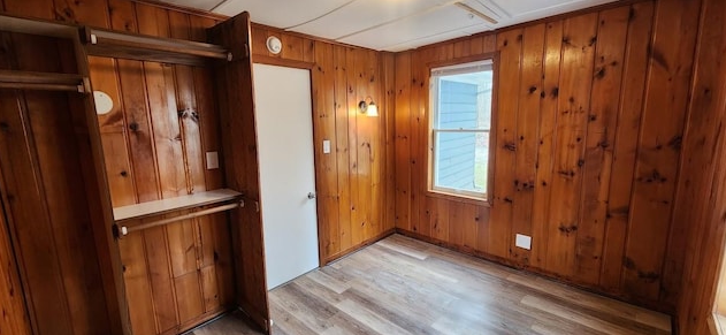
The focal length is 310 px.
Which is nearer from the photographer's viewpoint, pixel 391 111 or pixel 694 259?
pixel 694 259

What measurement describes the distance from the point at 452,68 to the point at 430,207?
1.55m

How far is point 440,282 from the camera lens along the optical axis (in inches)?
110

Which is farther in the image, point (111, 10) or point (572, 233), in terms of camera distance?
point (572, 233)

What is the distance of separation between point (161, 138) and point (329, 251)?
1.87 m

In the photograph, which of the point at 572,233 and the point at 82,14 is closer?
the point at 82,14

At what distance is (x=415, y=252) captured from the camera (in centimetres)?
343

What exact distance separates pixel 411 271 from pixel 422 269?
117mm

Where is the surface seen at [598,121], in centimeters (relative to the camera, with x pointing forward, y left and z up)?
(241, -183, 36)

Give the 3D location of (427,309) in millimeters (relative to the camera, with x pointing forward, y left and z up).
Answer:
(2417, -502, -1103)

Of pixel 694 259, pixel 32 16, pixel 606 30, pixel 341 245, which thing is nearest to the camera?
pixel 32 16

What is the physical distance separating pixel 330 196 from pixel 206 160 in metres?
1.27

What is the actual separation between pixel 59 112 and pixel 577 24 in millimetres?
3488

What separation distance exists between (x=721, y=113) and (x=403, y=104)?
2.49 m

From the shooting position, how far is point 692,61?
203 centimetres

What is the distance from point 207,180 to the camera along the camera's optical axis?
225cm

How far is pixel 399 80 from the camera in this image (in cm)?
363

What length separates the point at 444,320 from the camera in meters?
2.28

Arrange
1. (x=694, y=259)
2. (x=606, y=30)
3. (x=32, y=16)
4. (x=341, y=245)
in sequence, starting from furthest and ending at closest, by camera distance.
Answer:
(x=341, y=245) → (x=606, y=30) → (x=694, y=259) → (x=32, y=16)

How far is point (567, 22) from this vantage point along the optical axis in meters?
2.45

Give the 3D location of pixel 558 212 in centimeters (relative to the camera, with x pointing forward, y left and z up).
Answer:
(270, -170, -39)

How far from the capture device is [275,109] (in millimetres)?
2593

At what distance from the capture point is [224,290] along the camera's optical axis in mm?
2414
